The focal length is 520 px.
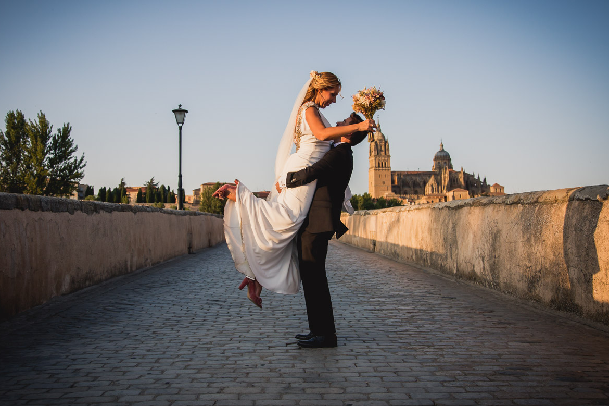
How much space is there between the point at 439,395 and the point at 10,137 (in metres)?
83.0

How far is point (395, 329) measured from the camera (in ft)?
15.2

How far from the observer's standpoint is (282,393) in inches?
112

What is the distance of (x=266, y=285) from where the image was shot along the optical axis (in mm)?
3982

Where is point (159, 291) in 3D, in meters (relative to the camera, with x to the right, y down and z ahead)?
(-2.01, 1.23, 7.18)

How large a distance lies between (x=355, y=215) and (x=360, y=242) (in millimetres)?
1691

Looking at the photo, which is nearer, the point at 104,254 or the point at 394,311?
the point at 394,311

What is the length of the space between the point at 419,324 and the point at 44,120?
79232 mm

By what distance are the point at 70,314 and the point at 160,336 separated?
5.17 ft

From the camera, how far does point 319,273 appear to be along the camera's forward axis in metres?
3.91

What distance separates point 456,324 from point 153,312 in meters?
3.06

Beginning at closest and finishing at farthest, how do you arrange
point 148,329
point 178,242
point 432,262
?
point 148,329 → point 432,262 → point 178,242

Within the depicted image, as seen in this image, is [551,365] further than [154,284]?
No

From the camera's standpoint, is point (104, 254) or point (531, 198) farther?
point (104, 254)

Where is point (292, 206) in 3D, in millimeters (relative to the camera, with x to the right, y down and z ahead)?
(-93, 23, 3913)

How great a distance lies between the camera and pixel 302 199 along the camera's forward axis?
154 inches

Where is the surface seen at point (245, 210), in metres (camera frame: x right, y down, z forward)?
(-0.45, 0.06, 3.99)

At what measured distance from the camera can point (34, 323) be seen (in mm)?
4782

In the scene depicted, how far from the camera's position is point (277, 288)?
4.01m

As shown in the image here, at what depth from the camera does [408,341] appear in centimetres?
414

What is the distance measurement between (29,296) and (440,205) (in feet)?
22.8

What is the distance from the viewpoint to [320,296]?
3.92 metres

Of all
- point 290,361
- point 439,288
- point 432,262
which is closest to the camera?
point 290,361
